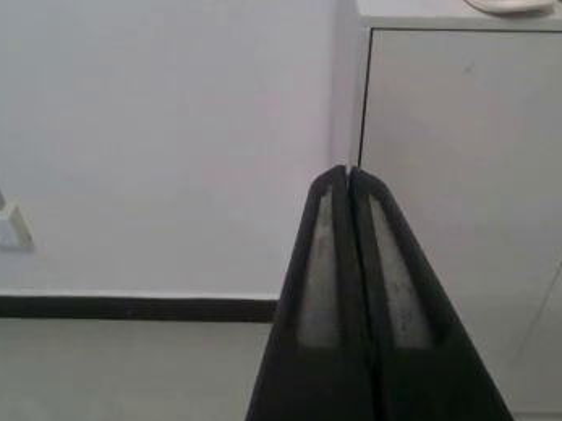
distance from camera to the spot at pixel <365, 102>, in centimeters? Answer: About 42.1 cm.
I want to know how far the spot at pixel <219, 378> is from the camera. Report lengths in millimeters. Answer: I'd estimate 939 mm.
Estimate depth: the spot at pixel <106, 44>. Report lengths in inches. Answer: Roughly 26.4 in from the viewpoint.
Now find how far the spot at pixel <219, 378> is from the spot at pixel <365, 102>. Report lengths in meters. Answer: The distance is about 0.668 m.
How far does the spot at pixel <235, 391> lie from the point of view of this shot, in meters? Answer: 0.922 m or so.
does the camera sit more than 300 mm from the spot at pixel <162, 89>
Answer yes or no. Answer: Yes
